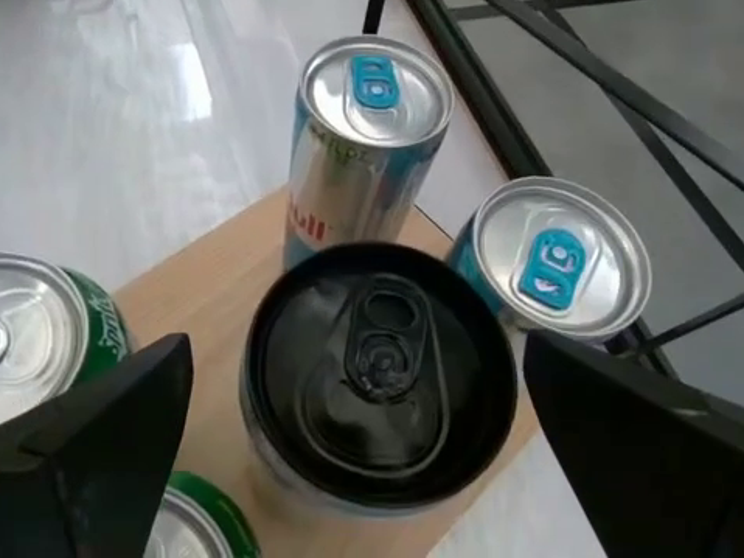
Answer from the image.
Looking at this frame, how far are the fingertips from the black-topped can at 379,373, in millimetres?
roughly 6 millimetres
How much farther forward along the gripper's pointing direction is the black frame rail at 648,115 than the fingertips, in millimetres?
97 millimetres ahead.
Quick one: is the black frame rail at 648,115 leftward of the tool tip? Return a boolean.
False
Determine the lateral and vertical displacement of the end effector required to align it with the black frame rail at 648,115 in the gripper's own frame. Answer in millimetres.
The gripper should go 113 millimetres right and 47 millimetres up.
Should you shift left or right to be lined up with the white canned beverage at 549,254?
Going by the photo, right.
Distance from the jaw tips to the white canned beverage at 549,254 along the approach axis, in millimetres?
That'd be 46 millimetres.
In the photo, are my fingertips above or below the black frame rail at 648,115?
The fingertips appear below the black frame rail at 648,115 in the photo.
